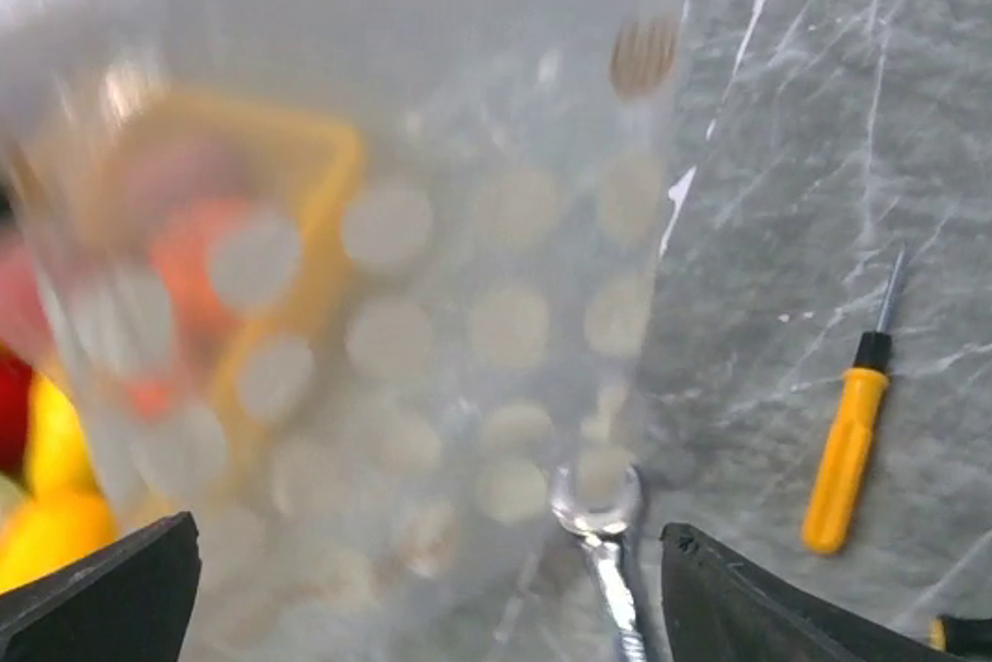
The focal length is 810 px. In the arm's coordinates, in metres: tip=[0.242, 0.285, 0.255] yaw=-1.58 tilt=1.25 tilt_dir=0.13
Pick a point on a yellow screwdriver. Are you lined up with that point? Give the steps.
Yellow screwdriver: at (842, 460)
Where the gripper would land, going straight down: (656, 650)
Gap right in the image ~ 0.086 m
Gap up in the image ~ 0.073 m
Image right, in the arm's axes = (cos(yaw), sin(yaw)) = (cos(-1.58), sin(-1.58)) = (-0.009, -1.000)
Image up, in the arm's axes = (-sin(yaw), cos(yaw)) = (1.000, -0.009)
Move = gap right * image right + gap up * image up = 0.086 * (-0.009, -1.000) + 0.073 * (1.000, -0.009) = (0.072, -0.087) m
Target = tip + move = (0.242, 0.285) + (0.072, -0.087) = (0.314, 0.198) m
Distance to move = sqrt(0.072**2 + (-0.087)**2) = 0.113 m
Lined up (within 0.02 m)? 0.113 >= 0.02, so no
